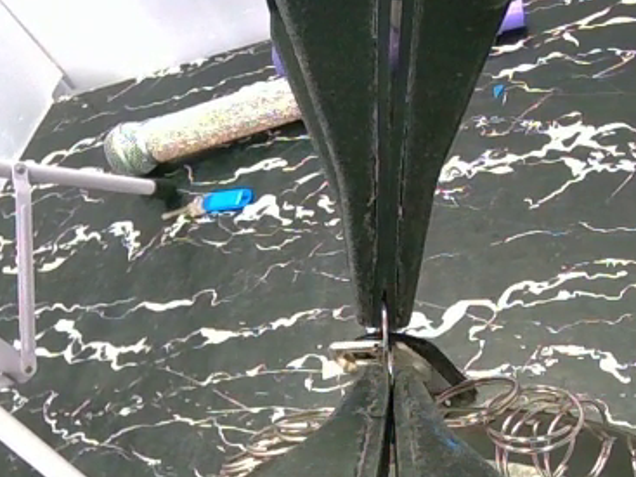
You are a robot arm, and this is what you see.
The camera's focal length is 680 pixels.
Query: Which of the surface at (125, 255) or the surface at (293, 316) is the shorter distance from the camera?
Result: The surface at (293, 316).
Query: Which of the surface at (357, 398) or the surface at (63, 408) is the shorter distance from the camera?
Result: The surface at (357, 398).
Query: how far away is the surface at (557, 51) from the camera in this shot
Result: 55.9cm.
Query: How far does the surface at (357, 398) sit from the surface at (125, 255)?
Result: 53.6cm.
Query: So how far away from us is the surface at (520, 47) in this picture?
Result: 58.2cm.
